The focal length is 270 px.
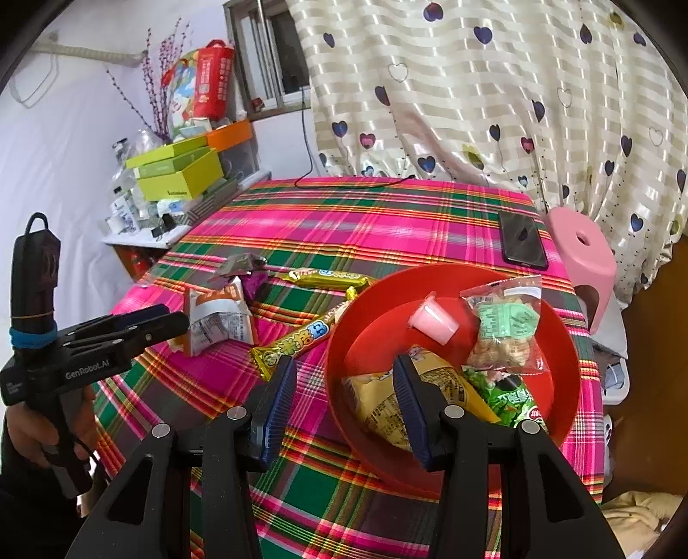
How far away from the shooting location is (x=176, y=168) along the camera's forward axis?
534 mm

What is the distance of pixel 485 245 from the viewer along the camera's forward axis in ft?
1.189

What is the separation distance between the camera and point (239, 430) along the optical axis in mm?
71

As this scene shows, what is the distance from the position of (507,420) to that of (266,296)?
0.308m

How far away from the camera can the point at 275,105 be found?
727 mm

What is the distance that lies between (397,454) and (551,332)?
0.179 metres

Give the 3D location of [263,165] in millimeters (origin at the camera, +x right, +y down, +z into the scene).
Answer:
(-303, -481, 888)

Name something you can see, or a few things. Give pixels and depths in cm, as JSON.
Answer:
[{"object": "tan packet", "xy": [387, 400], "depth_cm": 16.1}]

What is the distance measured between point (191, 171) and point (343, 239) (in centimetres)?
49.0

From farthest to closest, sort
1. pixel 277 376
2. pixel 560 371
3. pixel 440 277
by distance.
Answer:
pixel 440 277
pixel 560 371
pixel 277 376

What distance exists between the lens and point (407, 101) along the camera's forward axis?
19.15 inches

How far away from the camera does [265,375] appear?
24.5 centimetres

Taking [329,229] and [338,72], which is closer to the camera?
[329,229]

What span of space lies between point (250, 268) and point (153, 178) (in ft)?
1.901

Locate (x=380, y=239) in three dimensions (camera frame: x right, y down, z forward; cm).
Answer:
(5.9, -8.3, 40.7)

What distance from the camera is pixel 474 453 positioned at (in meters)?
0.055

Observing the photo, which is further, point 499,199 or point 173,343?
point 499,199

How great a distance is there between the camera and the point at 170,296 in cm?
38.0
